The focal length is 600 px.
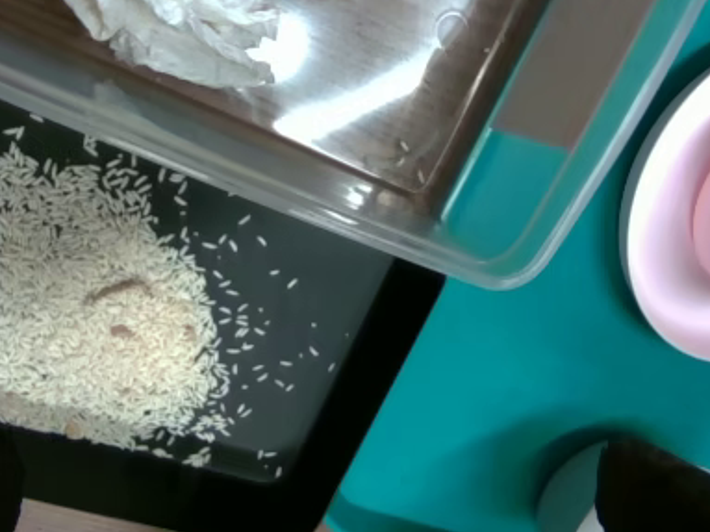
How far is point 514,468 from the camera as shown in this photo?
38.2 cm

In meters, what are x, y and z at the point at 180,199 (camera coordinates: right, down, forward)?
(-0.082, -0.031, 0.277)

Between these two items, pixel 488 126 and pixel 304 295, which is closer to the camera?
pixel 488 126

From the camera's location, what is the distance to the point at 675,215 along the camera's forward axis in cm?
33.0

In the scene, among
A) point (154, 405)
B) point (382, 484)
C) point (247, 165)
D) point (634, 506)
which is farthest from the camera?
point (382, 484)

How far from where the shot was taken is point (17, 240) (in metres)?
0.264

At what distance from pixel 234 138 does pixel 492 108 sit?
0.123 m

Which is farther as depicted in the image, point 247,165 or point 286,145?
point 286,145

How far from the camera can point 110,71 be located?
9.71 inches

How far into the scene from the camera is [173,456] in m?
0.323

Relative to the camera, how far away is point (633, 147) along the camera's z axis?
0.320m

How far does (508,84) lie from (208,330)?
0.619 ft

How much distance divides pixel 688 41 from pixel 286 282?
0.785 feet

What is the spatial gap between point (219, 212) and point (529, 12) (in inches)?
6.83

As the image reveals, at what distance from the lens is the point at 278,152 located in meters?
0.276

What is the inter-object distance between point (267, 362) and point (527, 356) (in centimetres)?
14.9

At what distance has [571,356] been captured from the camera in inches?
14.28

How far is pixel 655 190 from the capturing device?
1.049 feet

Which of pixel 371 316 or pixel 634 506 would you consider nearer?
pixel 634 506

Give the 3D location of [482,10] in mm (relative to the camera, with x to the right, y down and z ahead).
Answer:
(60, -120, 283)

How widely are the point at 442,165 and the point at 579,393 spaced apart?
17.1 centimetres

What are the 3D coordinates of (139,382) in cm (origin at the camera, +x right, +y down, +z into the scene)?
(-11.0, 5.9, 30.1)

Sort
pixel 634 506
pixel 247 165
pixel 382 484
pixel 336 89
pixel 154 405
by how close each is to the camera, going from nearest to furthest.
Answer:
1. pixel 634 506
2. pixel 247 165
3. pixel 336 89
4. pixel 154 405
5. pixel 382 484
